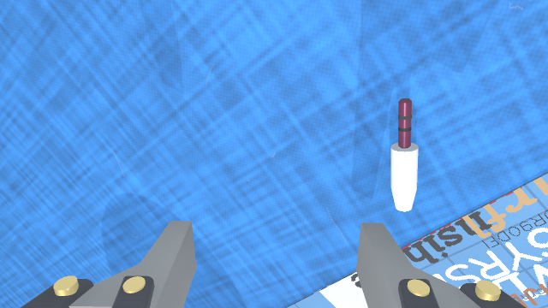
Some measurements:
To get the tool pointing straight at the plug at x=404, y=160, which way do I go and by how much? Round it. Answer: 4 cm right, then 3 cm up.
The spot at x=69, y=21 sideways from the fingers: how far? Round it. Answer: 7 cm left.
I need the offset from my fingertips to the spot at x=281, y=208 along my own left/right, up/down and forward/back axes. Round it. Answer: 0 cm right, then 0 cm up, then 2 cm forward.
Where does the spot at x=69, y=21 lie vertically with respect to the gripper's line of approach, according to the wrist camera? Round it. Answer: 7 cm up.
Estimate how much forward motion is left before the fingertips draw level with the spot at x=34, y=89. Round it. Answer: 4 cm.
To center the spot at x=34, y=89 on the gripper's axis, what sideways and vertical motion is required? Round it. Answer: 10 cm left, then 4 cm up.
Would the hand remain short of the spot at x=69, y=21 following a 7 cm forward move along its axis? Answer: No.
